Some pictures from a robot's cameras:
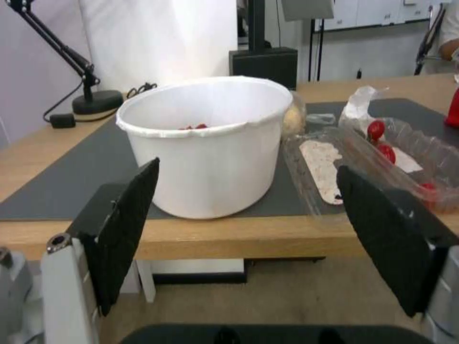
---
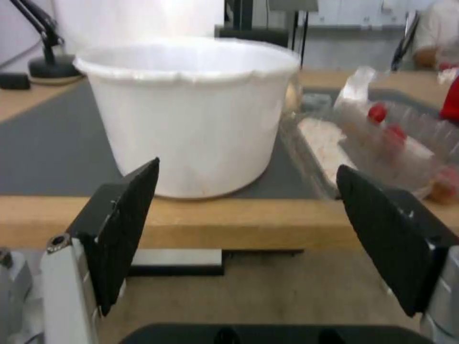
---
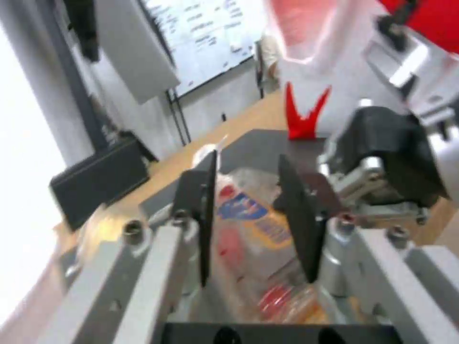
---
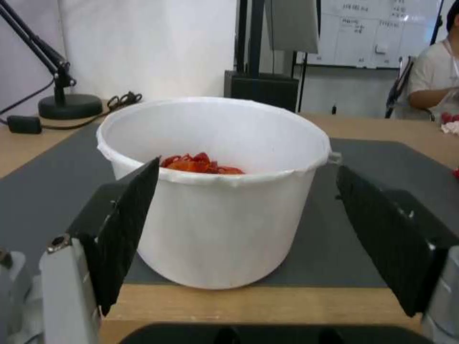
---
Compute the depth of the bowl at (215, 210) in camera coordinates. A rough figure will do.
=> approx. 0.17 m
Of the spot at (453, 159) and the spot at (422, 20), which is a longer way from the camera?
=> the spot at (422, 20)
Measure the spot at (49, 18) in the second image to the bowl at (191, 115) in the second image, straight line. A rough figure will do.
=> approx. 0.64 m
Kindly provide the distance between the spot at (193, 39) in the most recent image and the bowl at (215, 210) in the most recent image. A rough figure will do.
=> approx. 0.66 m
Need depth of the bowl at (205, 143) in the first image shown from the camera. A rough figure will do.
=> approx. 0.23 m
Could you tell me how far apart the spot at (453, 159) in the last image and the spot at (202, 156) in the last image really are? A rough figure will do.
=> approx. 0.58 m
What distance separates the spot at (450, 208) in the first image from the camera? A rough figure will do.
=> approx. 0.26 m
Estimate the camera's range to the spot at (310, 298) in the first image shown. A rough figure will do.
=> approx. 1.13 m
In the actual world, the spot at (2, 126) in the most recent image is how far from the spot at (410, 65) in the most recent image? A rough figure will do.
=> approx. 2.52 m
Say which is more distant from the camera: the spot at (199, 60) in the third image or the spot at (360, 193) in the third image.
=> the spot at (199, 60) in the third image
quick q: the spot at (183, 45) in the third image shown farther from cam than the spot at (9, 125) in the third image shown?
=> yes
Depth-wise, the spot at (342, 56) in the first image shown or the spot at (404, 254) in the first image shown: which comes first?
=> the spot at (404, 254) in the first image shown
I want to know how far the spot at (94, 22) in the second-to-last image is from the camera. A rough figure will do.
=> approx. 0.83 m
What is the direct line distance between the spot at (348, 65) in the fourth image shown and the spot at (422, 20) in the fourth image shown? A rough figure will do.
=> approx. 0.85 m
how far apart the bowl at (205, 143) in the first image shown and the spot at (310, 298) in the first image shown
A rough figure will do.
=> approx. 1.11 m
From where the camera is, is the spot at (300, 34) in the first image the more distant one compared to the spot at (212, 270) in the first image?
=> yes
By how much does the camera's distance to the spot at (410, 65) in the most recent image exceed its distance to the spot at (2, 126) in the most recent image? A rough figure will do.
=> approx. 1.41 m
